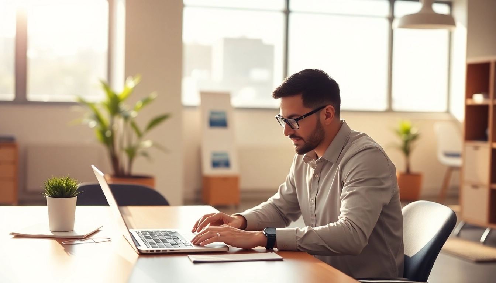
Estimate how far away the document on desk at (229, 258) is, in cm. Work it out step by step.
Edges: (189, 259), (280, 256)
True size ≈ 25.5 cm
Apparent size = √((280 - 189)² + (259 - 256)²) = 91 px
Focal length ≈ 540 px
Distance = focal length · true size / apparent size = 540 · 25.5 / 91 = 151.3 cm
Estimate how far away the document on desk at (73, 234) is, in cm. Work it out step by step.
Edges: (12, 231), (92, 233)
True size ≈ 26.3 cm
Apparent size = √((92 - 12)² + (233 - 231)²) = 80 px
Distance = focal length · true size / apparent size = 540 · 26.3 / 80 = 177.5 cm
